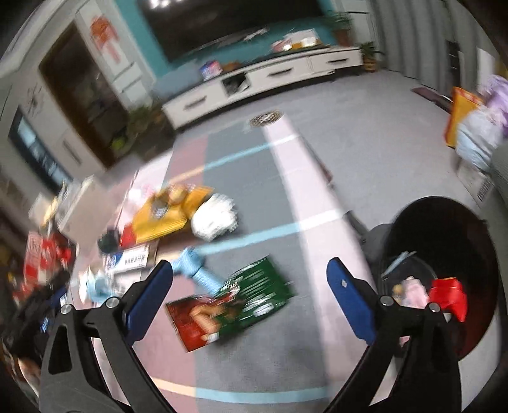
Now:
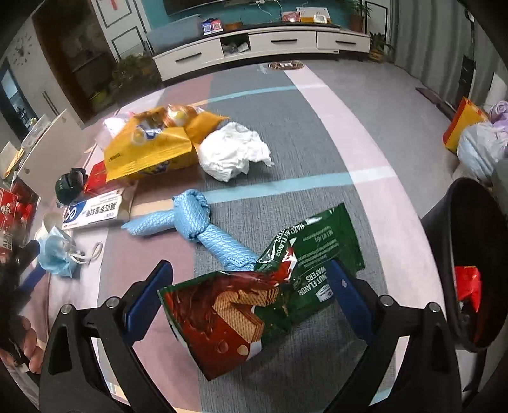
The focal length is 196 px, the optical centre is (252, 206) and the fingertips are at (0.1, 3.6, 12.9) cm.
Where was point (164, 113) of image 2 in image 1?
[168, 194]
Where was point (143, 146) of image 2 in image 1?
[156, 223]
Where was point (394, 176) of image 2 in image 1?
[337, 218]
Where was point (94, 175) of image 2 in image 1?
[126, 235]
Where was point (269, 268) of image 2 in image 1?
[222, 294]
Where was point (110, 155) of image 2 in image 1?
[136, 226]
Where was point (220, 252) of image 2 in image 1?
[206, 285]
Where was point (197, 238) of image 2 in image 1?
[193, 277]
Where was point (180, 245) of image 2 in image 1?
[186, 281]
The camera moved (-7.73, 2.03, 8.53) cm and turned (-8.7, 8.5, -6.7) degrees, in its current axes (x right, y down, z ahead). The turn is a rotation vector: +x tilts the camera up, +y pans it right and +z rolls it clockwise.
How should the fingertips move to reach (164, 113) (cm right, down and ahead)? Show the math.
Same point in image 1: (168, 194)
Lens distortion: too large to triangulate
Depth ≈ 18.4 cm
Right of the camera ≈ -9.7 cm
Down from the camera ≈ -10.2 cm
Offset = (right, down, depth) - fingertips = (-9.7, -10.2, 18.4) - (0.1, 3.6, 12.9) = (-9.8, -13.8, 5.5) cm
Between the fingers? no
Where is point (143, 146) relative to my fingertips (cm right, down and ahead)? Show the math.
Same point in image 1: (156, 223)
Lens distortion: too large to triangulate
Depth ≈ 15.3 cm
Right of the camera ≈ -9.8 cm
Down from the camera ≈ -5.5 cm
Offset = (right, down, depth) - fingertips = (-9.8, -5.5, 15.3) - (0.1, 3.6, 12.9) = (-9.9, -9.1, 2.4) cm
Between the fingers? no
